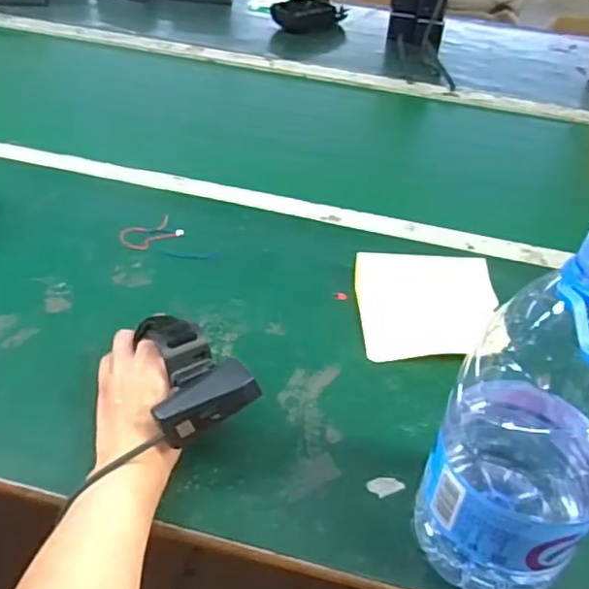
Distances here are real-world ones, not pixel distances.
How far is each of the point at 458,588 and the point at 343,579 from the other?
75mm

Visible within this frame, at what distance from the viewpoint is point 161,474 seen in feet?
1.383

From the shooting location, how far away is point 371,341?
568 mm

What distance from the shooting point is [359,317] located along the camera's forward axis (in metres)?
0.593

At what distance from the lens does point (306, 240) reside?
68.9 cm

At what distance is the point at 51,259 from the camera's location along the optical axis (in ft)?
2.065

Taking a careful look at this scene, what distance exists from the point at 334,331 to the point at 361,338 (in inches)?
1.05

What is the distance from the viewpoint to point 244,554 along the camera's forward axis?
0.412m

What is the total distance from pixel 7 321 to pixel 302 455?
30.0 cm

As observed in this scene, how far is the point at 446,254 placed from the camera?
66.2cm

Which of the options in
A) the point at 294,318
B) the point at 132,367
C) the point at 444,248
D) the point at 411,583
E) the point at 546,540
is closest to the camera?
the point at 546,540

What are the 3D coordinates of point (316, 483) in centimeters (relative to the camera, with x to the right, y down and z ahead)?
(1.7, 14.0, 45.5)

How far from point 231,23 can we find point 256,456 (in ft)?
3.844

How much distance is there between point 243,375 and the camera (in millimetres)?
429

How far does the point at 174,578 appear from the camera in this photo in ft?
3.664

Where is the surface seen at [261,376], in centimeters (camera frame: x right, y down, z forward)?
(-2.8, 7.0, 53.1)

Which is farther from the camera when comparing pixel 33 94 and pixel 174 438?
pixel 33 94

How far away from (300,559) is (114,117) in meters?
1.238

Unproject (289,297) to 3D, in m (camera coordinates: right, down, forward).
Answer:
(-0.004, 0.003, 0.610)

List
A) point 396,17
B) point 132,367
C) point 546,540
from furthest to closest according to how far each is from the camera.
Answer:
point 396,17
point 132,367
point 546,540

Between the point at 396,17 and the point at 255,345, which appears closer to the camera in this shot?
the point at 255,345

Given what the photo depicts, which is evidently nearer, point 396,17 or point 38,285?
point 38,285

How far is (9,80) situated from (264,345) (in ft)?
3.962
